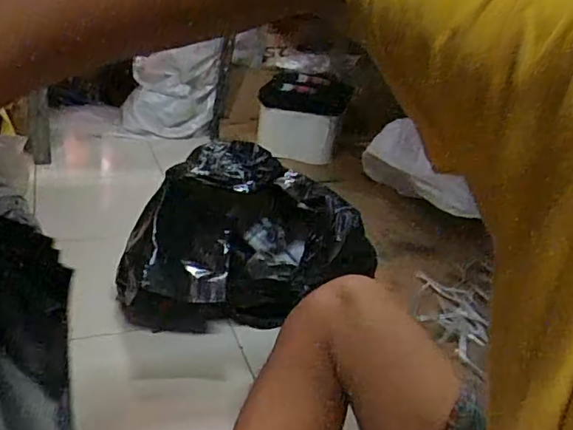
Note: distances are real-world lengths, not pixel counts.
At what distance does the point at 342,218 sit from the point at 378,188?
538mm

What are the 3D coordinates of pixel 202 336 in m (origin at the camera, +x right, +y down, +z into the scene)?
(-0.133, 0.193, 0.876)

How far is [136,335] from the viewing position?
0.855 metres

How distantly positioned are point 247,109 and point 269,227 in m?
0.729

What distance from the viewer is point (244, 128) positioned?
5.697ft

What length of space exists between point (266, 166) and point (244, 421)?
0.548 metres

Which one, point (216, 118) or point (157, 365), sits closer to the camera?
point (157, 365)

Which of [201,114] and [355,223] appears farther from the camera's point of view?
[201,114]

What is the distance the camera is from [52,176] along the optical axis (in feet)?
4.195

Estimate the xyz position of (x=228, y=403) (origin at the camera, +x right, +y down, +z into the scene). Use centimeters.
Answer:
(-8.3, 27.1, 79.3)

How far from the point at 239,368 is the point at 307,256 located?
0.648 feet

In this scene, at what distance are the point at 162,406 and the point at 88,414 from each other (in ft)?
0.322

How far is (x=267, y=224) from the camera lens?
102.8cm

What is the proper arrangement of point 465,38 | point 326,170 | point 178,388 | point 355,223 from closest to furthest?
point 465,38 → point 178,388 → point 355,223 → point 326,170

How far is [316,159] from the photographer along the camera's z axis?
1698 millimetres

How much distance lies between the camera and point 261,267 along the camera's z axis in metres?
0.836

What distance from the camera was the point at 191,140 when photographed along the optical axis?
168.8cm

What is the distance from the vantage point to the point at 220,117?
65.55 inches

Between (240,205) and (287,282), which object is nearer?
(287,282)

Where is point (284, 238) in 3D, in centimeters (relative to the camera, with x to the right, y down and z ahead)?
(-0.3, 4.4, 103.8)

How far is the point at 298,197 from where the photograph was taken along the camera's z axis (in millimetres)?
1022

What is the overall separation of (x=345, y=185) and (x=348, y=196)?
0.051 metres

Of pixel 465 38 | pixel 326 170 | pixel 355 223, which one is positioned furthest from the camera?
pixel 326 170
